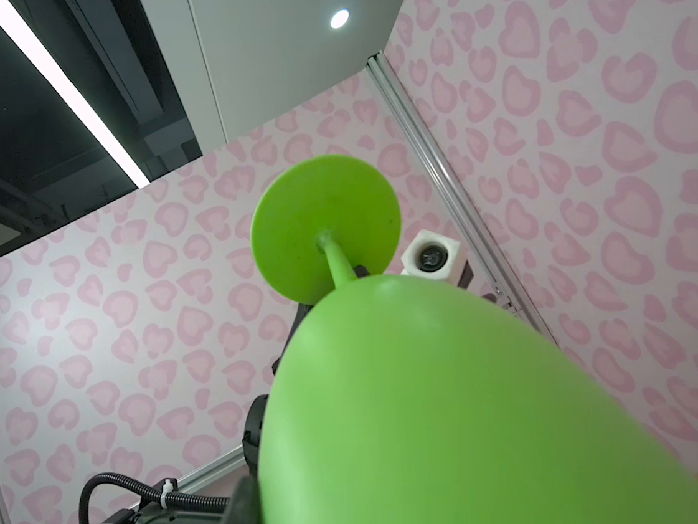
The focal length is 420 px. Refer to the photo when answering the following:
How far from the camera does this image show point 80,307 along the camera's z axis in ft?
2.490

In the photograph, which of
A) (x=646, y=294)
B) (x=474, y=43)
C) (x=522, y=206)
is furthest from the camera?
(x=522, y=206)

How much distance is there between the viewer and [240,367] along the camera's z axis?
2.603 ft

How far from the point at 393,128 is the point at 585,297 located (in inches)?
18.34

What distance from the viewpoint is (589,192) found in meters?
0.654

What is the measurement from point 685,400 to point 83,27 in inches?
108.04

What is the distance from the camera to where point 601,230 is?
66.6 centimetres

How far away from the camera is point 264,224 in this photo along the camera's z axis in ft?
0.656

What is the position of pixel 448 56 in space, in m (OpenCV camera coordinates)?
(0.163, -0.334, 0.772)

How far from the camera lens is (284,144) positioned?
35.39 inches

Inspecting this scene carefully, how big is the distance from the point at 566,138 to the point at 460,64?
0.221m

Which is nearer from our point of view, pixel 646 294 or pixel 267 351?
pixel 646 294

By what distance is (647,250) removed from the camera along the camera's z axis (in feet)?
2.026

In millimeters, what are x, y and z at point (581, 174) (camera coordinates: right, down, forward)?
(312, -114, 653)

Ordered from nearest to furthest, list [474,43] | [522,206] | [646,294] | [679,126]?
[679,126] < [646,294] < [474,43] < [522,206]

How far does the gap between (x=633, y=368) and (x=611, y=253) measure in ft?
0.589

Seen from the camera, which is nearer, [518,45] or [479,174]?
[518,45]

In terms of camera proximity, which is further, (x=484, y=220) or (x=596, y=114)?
(x=484, y=220)

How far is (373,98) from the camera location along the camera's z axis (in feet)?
3.101

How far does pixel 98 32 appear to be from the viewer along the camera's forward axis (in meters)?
2.148

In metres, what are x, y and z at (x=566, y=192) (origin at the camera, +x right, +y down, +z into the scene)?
(0.309, -0.095, 0.688)

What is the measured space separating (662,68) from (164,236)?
2.577 ft

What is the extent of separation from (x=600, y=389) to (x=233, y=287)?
2.602 feet
